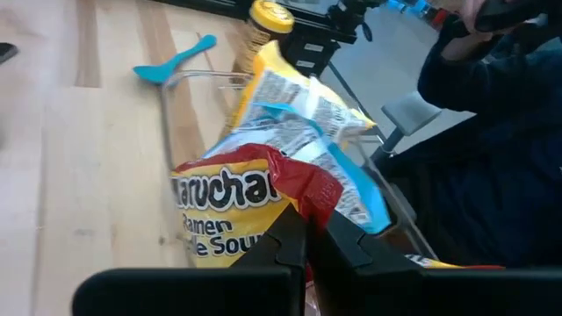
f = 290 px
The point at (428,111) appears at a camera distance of 729 millimeters.
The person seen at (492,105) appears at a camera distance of 624 millimeters.
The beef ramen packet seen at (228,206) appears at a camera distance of 111 millimeters.
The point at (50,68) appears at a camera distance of 284 millimeters.
